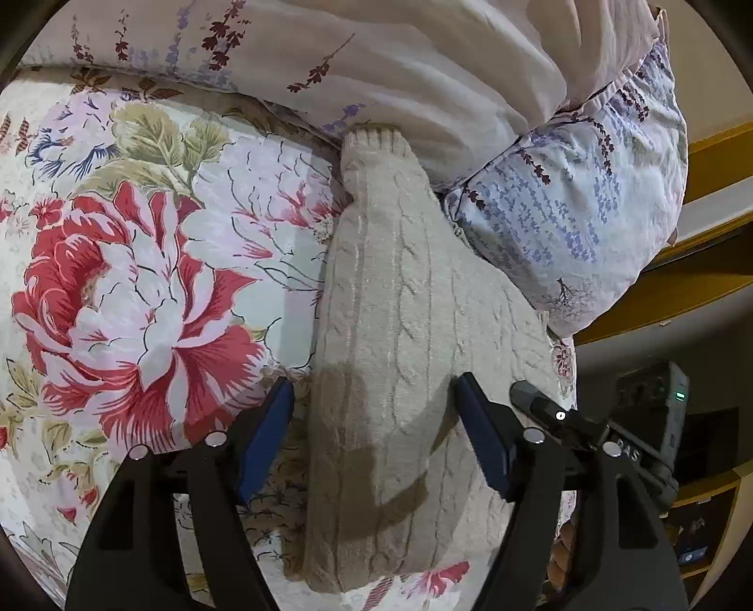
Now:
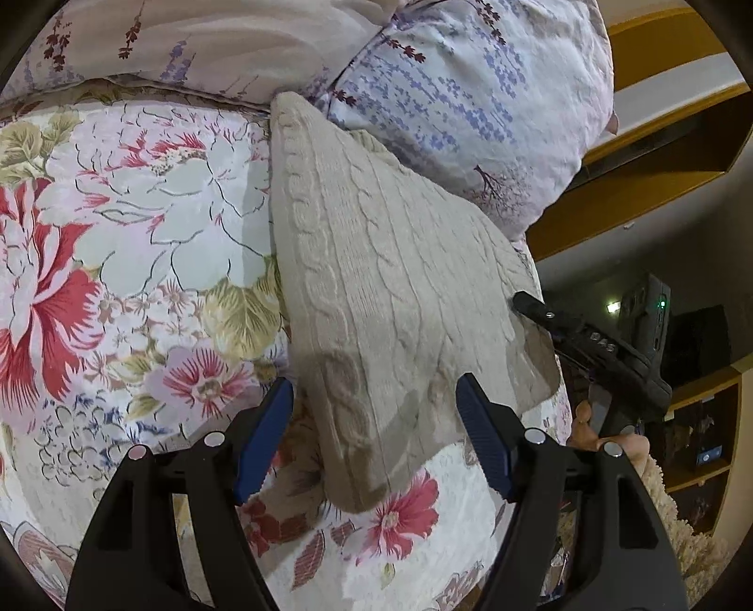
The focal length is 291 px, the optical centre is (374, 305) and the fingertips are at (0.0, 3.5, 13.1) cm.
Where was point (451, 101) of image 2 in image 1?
[558, 223]
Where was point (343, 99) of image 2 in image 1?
[474, 200]
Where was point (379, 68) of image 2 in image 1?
[511, 180]
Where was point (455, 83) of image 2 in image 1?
[565, 207]
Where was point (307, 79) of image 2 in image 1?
[452, 175]
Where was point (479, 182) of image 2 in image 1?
[557, 291]
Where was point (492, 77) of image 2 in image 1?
[594, 205]
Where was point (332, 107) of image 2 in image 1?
[462, 205]
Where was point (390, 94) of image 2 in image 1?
[515, 208]
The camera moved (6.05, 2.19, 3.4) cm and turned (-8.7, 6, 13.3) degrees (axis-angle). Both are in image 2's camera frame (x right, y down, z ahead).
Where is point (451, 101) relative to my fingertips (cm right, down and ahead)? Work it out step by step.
Same point in image 1: (558, 223)
Lens distortion: too large to triangulate
Depth ≈ 19.3 cm
Right of the camera ≈ 6.4 cm
Down from the camera ≈ -17.1 cm
Offset = (right, down, depth) - fingertips = (6.4, -17.1, 19.3) - (0.0, 3.5, 13.1) = (6.4, -20.6, 6.2) cm
If I closed now, would that point be between the fingertips? no
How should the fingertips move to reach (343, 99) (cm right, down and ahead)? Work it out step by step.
Same point in image 1: (474, 200)
Lens distortion: too large to triangulate
Depth ≈ 18.5 cm
Right of the camera ≈ -2.5 cm
Down from the camera ≈ -16.2 cm
Offset = (right, down, depth) - fingertips = (-2.5, -16.2, 18.5) - (0.0, 3.5, 13.1) = (-2.5, -19.7, 5.4) cm
If I closed now, would that point be between the fingertips? no
